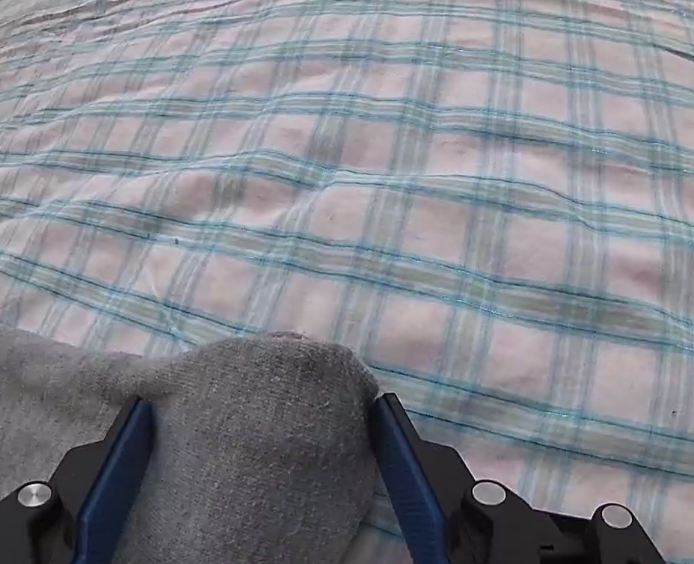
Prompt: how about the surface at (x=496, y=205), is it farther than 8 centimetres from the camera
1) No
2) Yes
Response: 2

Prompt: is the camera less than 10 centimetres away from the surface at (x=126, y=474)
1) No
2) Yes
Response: 2

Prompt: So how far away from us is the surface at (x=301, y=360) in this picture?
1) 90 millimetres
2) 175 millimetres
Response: 1

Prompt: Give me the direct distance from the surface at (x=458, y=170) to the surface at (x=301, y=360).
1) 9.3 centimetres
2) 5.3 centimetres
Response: 1

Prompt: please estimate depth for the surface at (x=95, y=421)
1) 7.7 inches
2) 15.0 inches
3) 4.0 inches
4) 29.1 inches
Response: 3

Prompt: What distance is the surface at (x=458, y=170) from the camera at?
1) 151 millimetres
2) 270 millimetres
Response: 1

